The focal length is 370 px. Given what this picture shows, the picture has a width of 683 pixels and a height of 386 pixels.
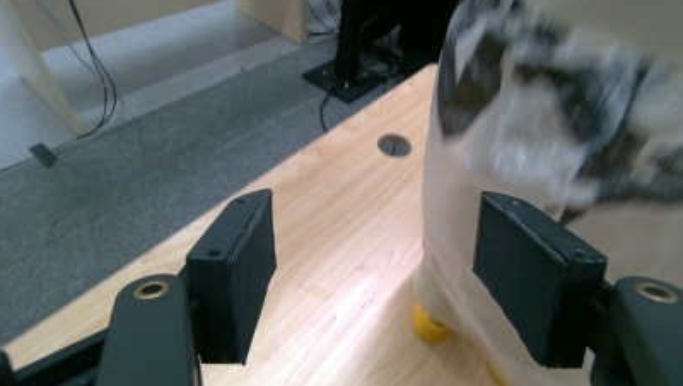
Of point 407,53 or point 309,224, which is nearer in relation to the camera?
point 309,224

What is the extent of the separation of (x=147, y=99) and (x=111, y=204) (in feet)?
1.903

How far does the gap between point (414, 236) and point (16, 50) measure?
1.593 m

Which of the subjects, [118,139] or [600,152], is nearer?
[600,152]

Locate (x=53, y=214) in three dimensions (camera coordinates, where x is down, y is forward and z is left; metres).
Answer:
(0.069, 1.180, 0.920)

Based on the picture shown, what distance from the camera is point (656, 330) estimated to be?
5.5 cm

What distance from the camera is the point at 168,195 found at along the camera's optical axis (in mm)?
1265

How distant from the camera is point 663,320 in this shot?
57 mm

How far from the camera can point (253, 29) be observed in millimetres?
2072

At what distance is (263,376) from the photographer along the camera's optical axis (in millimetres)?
317

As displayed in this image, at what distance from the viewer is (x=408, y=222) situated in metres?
0.441

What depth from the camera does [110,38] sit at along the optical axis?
187.5 centimetres

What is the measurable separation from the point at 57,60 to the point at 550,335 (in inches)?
87.51

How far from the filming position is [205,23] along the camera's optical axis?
205.3 centimetres

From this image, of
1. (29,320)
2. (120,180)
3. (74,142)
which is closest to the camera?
(29,320)

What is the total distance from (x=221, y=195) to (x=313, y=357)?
40.90 inches

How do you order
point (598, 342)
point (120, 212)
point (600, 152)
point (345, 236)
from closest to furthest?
point (598, 342)
point (600, 152)
point (345, 236)
point (120, 212)

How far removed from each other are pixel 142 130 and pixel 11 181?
0.448 meters

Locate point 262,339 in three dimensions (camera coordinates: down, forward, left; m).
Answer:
(0.134, 0.339, 0.073)

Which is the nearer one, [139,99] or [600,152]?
[600,152]

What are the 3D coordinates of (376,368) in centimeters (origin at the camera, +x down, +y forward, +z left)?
(15.7, 33.0, -3.2)

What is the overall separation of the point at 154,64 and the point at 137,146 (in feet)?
1.881

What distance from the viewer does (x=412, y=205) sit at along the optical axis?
18.08 inches
